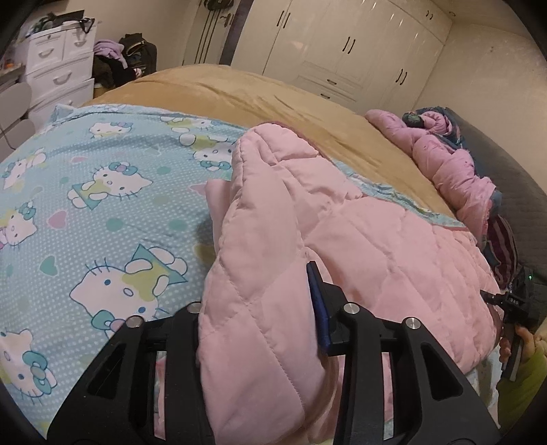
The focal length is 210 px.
How far does the camera sit from pixel <177, 300> (inches)?
=> About 6.6 inches from the camera.
Range to pixel <320, 238> (inches)?
=> It's about 6.4 inches away.
Need to know the nearer one: pixel <131, 178> or pixel <201, 52>.
=> Pixel <131, 178> is nearer.
distance pixel <255, 111> and pixel <410, 160>
Use inches.
=> 40.2 inches
how much deeper in the frame is pixel <410, 160> than pixel <255, 111>
Use inches.
=> by 19.2 inches
What's the straight distance from pixel <177, 300> over to pixel <131, 178> (inches)?
=> Approximately 7.7 inches.
